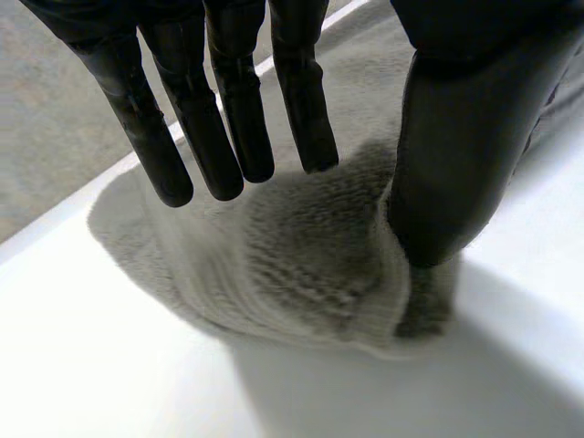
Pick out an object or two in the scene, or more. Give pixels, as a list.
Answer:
- towel [301,265]

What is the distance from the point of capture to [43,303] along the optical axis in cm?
34.9

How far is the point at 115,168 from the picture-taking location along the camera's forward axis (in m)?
0.598

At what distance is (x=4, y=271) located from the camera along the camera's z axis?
449 millimetres

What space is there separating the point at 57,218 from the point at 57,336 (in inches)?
11.74

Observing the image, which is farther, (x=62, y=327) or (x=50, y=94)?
(x=50, y=94)

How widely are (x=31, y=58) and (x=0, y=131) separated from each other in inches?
4.66

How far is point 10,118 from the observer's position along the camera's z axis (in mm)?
531

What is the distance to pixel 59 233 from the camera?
0.462m

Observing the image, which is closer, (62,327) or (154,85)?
(62,327)

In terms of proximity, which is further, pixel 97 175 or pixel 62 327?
pixel 97 175

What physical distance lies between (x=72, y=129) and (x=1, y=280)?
0.259 meters

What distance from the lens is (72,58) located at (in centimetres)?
53.8

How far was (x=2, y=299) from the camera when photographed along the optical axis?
395mm

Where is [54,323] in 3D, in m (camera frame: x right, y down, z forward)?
(-0.214, 0.091, 0.318)

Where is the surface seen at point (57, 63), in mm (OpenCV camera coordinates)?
(-353, -238, 533)

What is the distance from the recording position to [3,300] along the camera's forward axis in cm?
39.1

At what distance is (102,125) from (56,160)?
9.2cm
